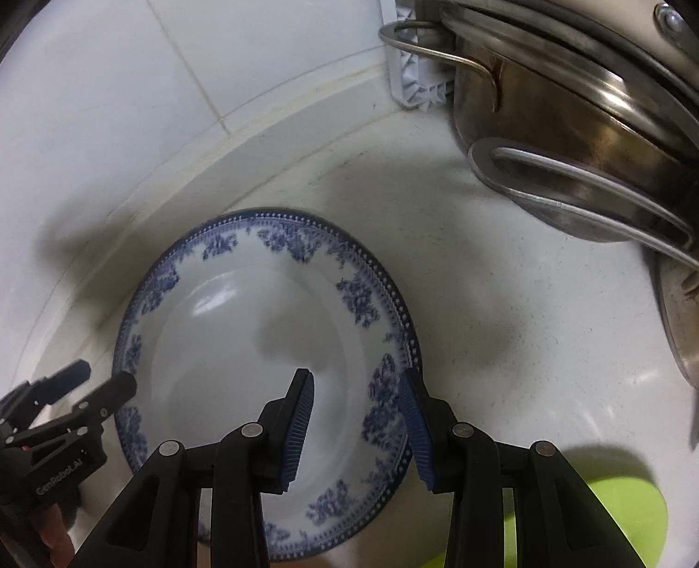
**Question:** Please report how much more distance separates the camera from the surface at column 426, row 375 than from the surface at column 234, row 449.
**Answer:** In this image, the surface at column 426, row 375 is behind the surface at column 234, row 449 by roughly 6.8 centimetres.

**Question:** How far away does the surface at column 460, row 285 sit from the point where this was shot?
**Answer:** The surface at column 460, row 285 appears at a camera distance of 14.7 centimetres.

**Question:** Which one's nearer, the surface at column 428, row 146 or the surface at column 475, row 253?
**Answer:** Depth-wise, of the surface at column 428, row 146 and the surface at column 475, row 253, the nearer is the surface at column 475, row 253.

**Question:** how far between the surface at column 475, row 253 and the surface at column 224, row 415
**Answer:** The distance of the surface at column 475, row 253 from the surface at column 224, row 415 is about 17.4 centimetres.

